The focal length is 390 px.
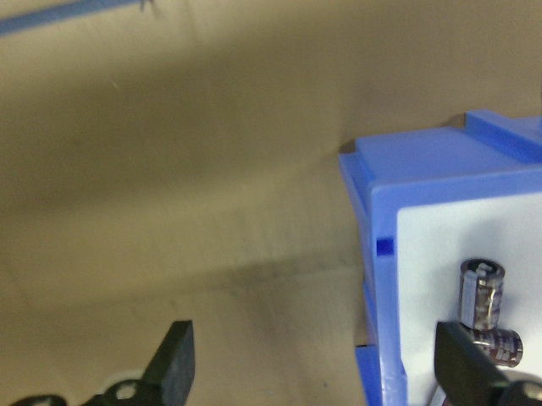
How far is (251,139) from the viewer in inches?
10.04

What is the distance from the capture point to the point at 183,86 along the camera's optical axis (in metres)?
0.24

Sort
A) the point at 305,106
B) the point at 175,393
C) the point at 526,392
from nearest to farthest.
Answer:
1. the point at 526,392
2. the point at 175,393
3. the point at 305,106

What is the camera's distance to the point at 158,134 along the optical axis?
254 mm

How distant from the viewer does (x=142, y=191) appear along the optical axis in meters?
0.27

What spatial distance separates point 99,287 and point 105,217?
57 mm

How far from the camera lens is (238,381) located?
321mm

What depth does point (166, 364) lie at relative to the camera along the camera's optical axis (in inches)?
4.47

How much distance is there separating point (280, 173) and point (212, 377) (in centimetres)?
18.0

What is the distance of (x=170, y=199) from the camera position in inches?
10.58

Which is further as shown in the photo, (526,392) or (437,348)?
(437,348)

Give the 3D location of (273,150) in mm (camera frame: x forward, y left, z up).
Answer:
(257, 1, 34)

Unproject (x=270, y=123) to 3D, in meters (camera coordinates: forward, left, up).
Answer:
(0.251, 0.003, 0.051)

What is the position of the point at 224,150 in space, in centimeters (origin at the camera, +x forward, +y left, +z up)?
(25.7, 3.3, 3.5)

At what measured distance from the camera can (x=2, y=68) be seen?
241 mm

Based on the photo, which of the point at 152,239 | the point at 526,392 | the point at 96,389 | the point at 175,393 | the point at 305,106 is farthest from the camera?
the point at 96,389

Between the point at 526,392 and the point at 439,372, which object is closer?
the point at 526,392

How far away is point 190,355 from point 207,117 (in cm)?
15.7

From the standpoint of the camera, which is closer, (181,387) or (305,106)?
(181,387)

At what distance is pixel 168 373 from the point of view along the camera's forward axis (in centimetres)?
11.3

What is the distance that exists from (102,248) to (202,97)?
0.428 feet
